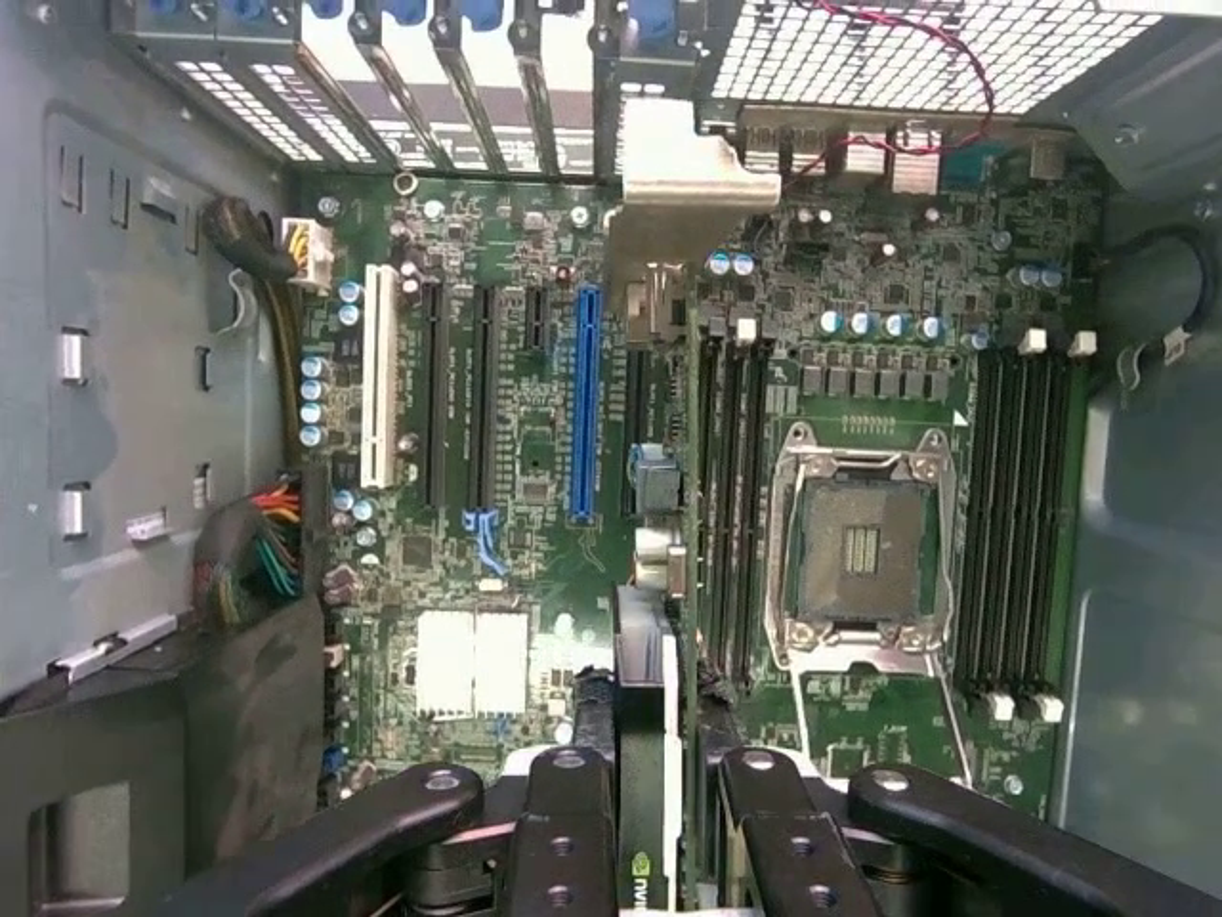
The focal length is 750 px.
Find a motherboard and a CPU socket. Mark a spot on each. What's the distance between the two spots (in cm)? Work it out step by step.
Motherboard: at (850, 421), depth ≈ 30.6 cm
CPU socket: at (860, 593), depth ≈ 31.0 cm
Offset across the image ≈ 7.1 cm
Depth offset = 31.0 − 30.6 = 0.4 cm
Distance = √(offset across the image² + depth offset²) = √(7.1² + 0.4²) = 7.1 cm
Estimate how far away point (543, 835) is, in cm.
8.5
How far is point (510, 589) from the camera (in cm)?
30.9
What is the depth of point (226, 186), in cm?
25.2
